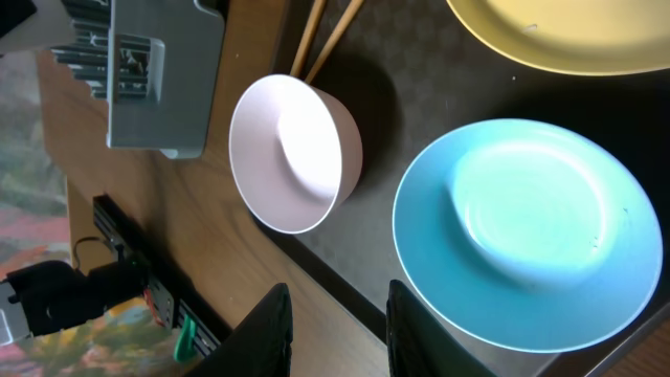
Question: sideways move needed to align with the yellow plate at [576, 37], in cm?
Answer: Right: 12.4 cm.

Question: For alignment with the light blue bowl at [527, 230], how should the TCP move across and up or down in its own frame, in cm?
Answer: Right: 11.6 cm, down: 3.7 cm.

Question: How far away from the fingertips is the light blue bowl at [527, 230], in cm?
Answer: About 15.9 cm.

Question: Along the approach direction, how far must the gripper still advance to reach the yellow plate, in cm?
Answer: About 11.6 cm.

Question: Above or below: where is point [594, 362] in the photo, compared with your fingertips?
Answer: Below.

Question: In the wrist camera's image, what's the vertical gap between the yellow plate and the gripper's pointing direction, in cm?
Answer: Up: 6.9 cm.

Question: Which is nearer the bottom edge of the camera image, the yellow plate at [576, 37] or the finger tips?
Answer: The finger tips.

